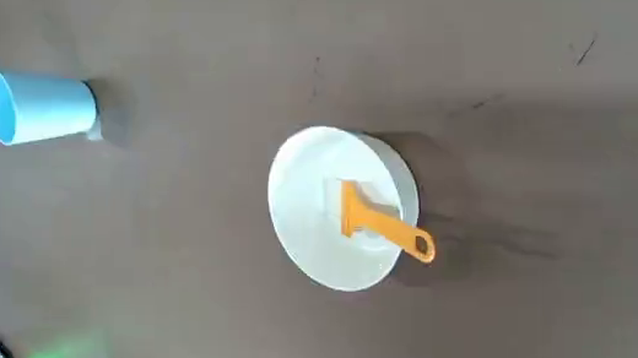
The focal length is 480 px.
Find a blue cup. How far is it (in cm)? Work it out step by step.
Pixel: (37, 107)
Opposite edges: (44, 76), (44, 139)
Span in the image = 139 - 76 = 63 px
Physical span ≈ 6.5 cm
Distance from the camera = focal length × physical span / span in the image = 480 × 6.5 / 63 = 49.5 cm
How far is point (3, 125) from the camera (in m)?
0.494
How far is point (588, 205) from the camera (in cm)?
28.9
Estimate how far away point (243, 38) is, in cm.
39.9
